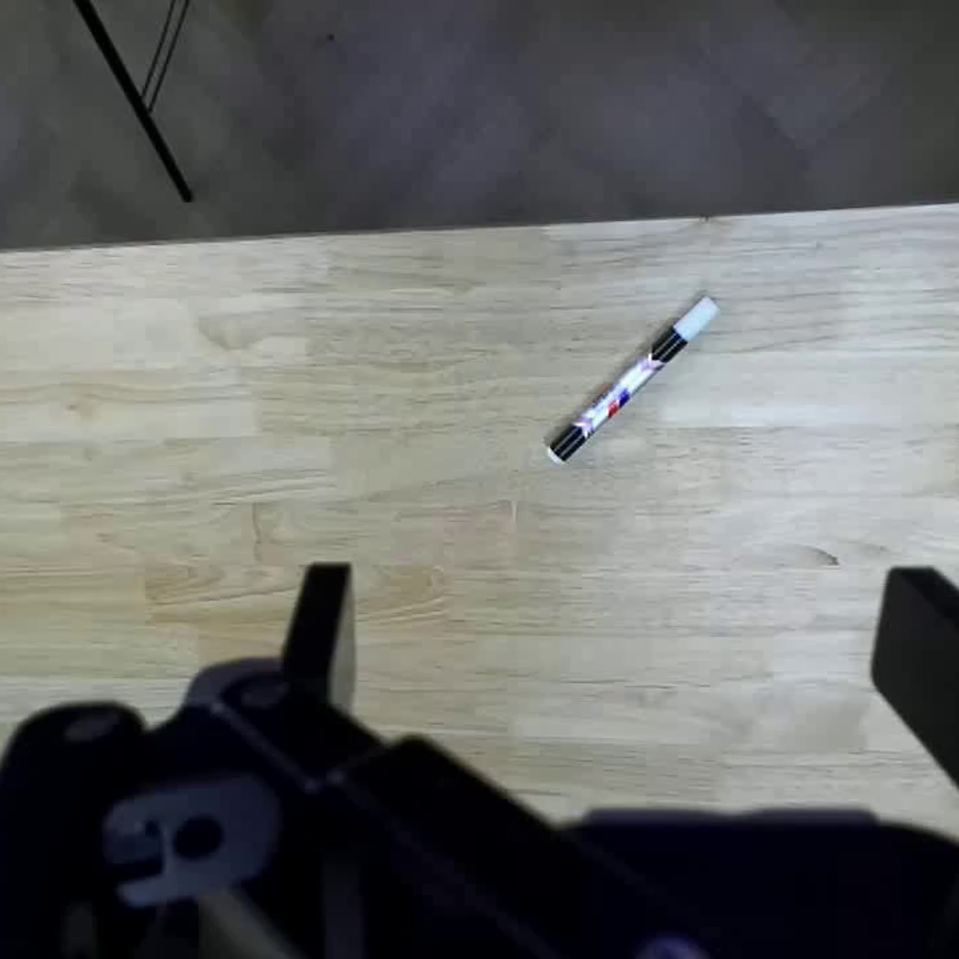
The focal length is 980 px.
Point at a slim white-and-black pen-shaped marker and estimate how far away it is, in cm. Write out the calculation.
Pixel: (702, 315)
Endpoints: (551, 457), (713, 301)
Size in the image = √((713 − 551)² + (457 − 301)²) = 225 px
Actual size ≈ 14.6 cm
Distance = focal length × actual size ÷ size in the image = 980 × 14.6 ÷ 225 = 63.6 cm
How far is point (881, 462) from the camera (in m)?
0.654
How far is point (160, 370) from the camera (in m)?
0.706
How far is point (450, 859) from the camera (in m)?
0.083
